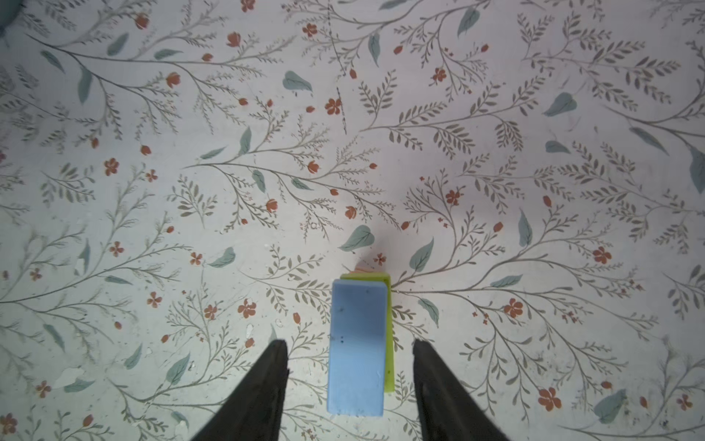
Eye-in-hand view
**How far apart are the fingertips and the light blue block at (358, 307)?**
34 millimetres in a straight line.

